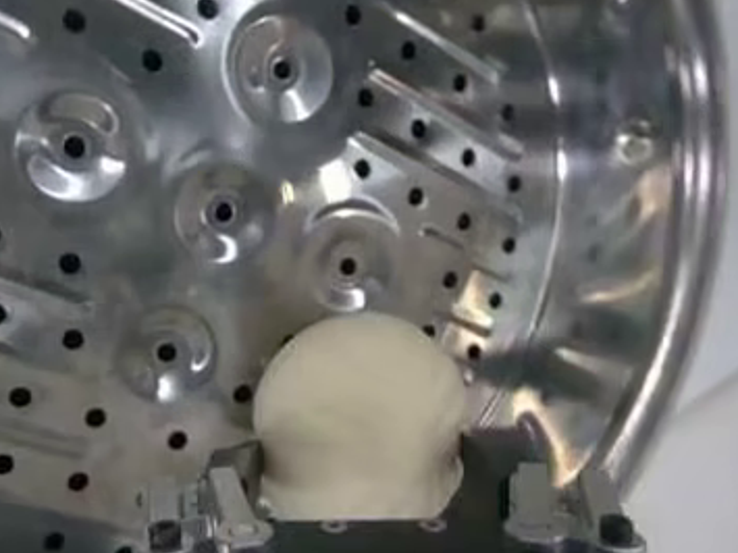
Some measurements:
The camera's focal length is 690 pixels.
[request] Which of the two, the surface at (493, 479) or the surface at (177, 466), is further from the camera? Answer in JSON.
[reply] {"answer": "surface at (177, 466)"}
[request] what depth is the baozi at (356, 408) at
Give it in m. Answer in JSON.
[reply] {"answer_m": 0.230}
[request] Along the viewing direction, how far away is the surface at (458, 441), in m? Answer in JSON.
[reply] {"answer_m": 0.235}
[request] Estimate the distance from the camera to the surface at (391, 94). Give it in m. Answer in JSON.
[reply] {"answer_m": 0.245}
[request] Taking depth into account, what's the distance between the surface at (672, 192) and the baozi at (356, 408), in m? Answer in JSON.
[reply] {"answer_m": 0.127}
